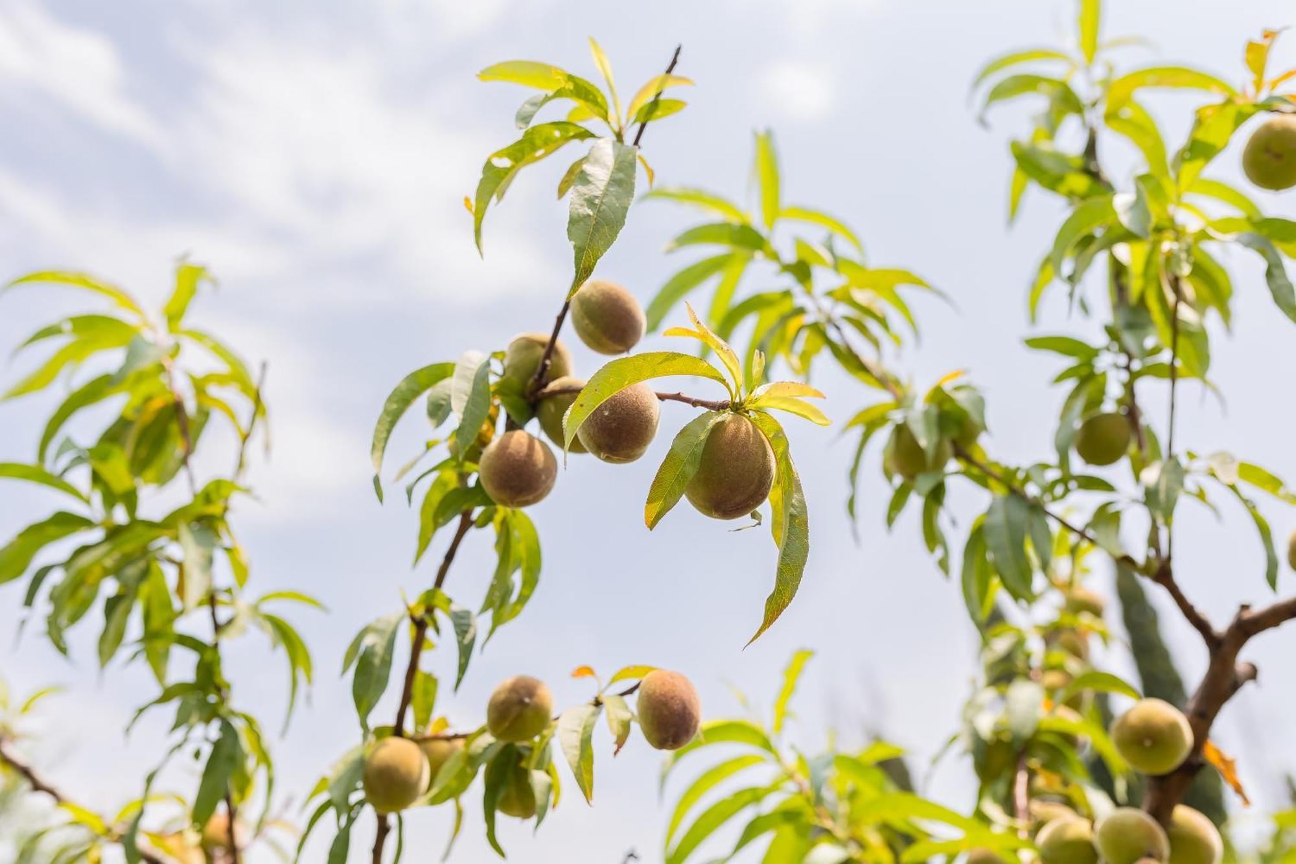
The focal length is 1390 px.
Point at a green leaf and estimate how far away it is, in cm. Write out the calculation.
Location: (784, 524)
Edge pixels: (768, 628), (776, 420)
Apparent size = √((776 − 768)² + (628 − 420)²) = 208 px
Real size ≈ 9.3 cm
Depth = focal length × real size ÷ apparent size = 1390 × 9.3 ÷ 208 = 62.1 cm
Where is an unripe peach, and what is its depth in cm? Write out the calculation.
Location: (732, 470)
Edge pixels: (715, 518), (748, 419)
Apparent size = √((748 − 715)² + (518 − 419)²) = 104 px
Real size ≈ 4.8 cm
Depth = focal length × real size ÷ apparent size = 1390 × 4.8 ÷ 104 = 64.2 cm
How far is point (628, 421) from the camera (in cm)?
68.1
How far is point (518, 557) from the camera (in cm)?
91.9
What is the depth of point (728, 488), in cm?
63.7
